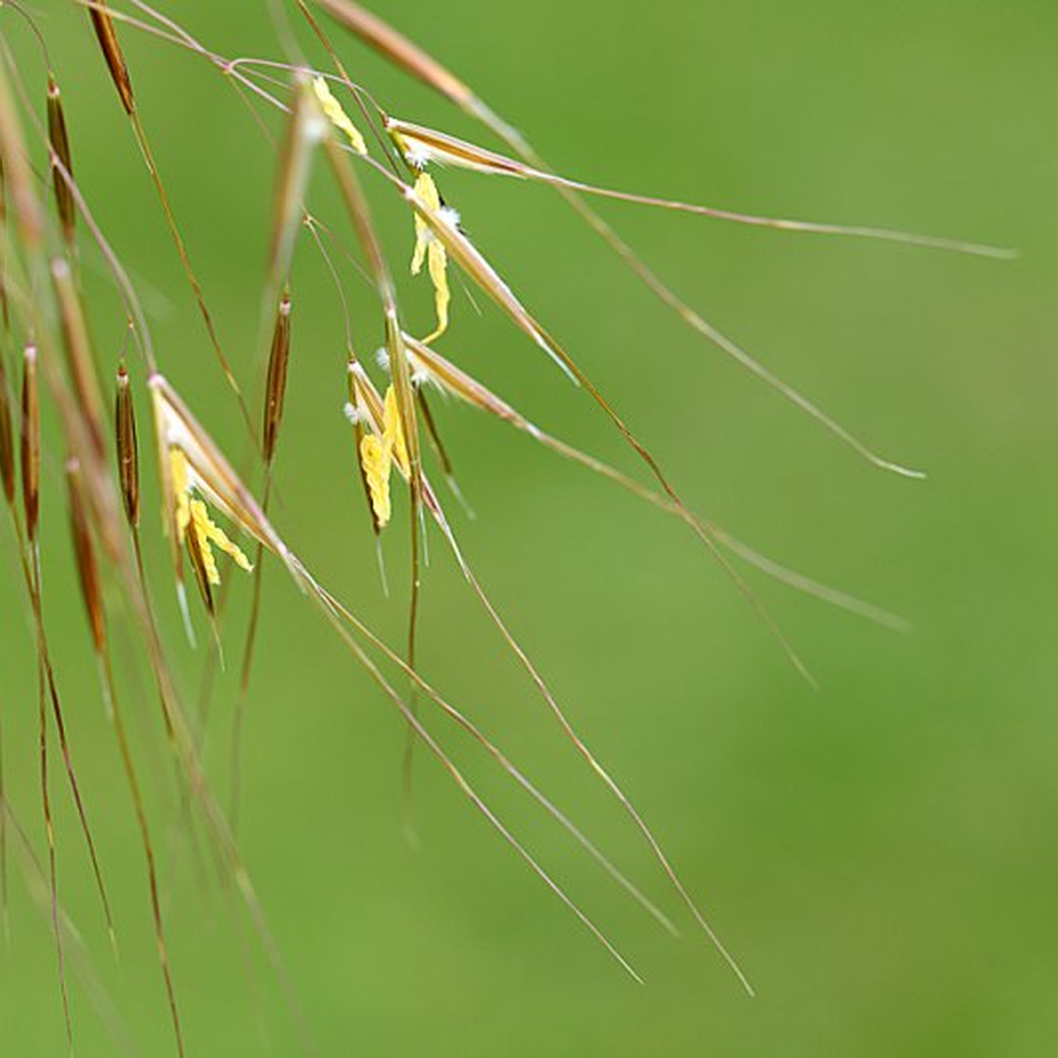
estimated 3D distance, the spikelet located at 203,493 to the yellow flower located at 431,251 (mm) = 31
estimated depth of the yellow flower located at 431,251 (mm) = 267
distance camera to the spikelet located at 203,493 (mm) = 268
